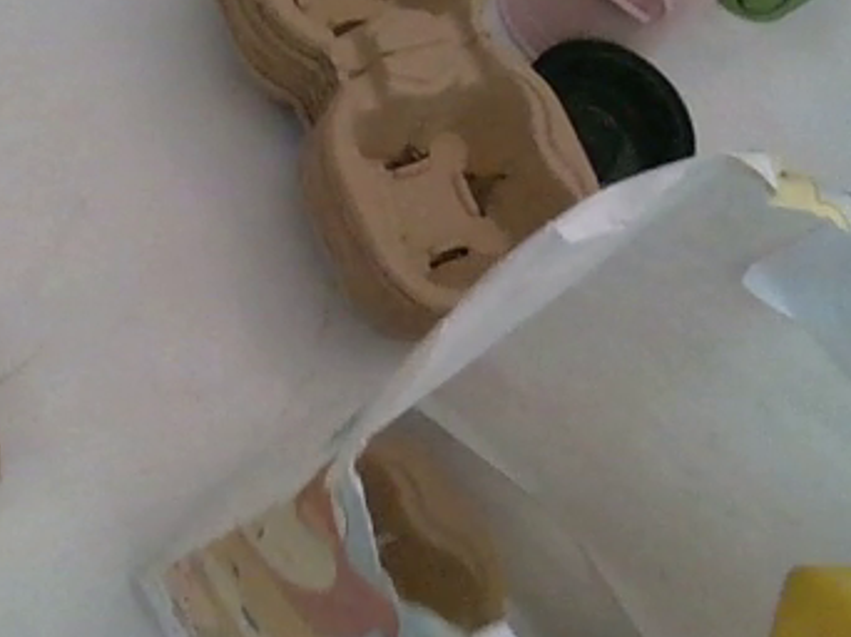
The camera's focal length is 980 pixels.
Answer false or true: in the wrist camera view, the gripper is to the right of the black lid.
False.
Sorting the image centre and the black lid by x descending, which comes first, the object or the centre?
The object.
